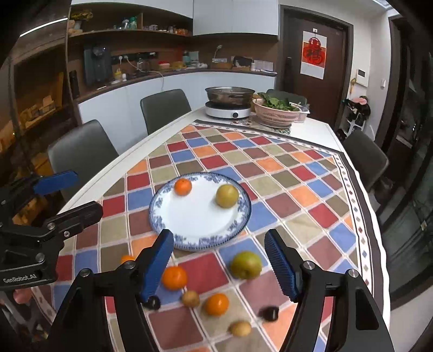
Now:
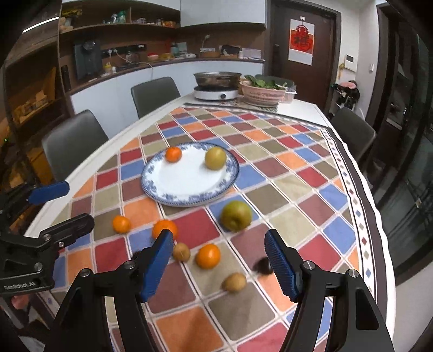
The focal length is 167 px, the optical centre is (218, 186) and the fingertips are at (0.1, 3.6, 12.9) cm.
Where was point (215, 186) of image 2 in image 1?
[225, 229]
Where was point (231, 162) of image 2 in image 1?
[243, 200]
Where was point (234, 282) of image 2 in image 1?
[240, 327]
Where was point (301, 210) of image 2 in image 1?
[310, 254]
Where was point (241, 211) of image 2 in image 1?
[251, 263]
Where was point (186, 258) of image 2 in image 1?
[195, 304]
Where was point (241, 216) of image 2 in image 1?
[252, 268]
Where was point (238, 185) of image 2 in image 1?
[249, 227]
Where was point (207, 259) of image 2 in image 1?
[215, 306]
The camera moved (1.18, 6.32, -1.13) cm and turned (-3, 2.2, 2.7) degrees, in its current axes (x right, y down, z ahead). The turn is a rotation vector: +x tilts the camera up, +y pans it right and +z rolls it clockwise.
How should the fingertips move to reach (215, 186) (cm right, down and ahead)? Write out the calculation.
Same point in image 1: (225, 229)
Lens distortion: small
With the camera's turn undone = (225, 229) rotated by (3, -2.2, -2.7) degrees = (220, 220)
Disparity in y = 220 − 186 = 34 px
Pixels from centre = 220 − 186 = 34 px
Depth = (focal length × move down − pixels from centre × move ahead) / disparity = (167 × 6.32 − 34 × (-1.13)) / 34 = (1055.44 − (-38.42)) / 34 = 1093.86 / 34 = 32.2 cm
Right of the camera ≈ -0.8 cm
Down from the camera ≈ 0.1 cm
Offset = (right, down, depth) − fingertips = (-0.8, 0.1, 32.2) − (0.1, 3.6, 12.9) = (-0.9, -3.5, 19.3) cm
Is that point where the fingertips would close? no
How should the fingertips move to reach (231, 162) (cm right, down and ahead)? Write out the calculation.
Same point in image 1: (243, 200)
Lens distortion: small
With the camera's turn undone = (243, 200) rotated by (3, -2.2, -2.7) degrees = (237, 190)
Disparity in y = 190 − 162 = 28 px
Pixels from centre = 190 − 186 = 4 px
Depth = (focal length × move down − pixels from centre × move ahead) / disparity = (167 × 6.32 − 4 × (-1.13)) / 28 = (1055.44 − (-4.52)) / 28 = 1059.96 / 28 = 37.9 cm
Right of the camera = (x − centre x) × depth / focal length = (231 − 218) × 37.9 / 167 = 3.0 cm
Down from the camera = (y − centre y) × depth / focal length = (162 − 186) × 37.9 / 167 = -5.4 cm
Offset = (right, down, depth) − fingertips = (3.0, -5.4, 37.9) − (0.1, 3.6, 12.9) = (2.9, -9.0, 25.0) cm
Is that point where the fingertips would close? no
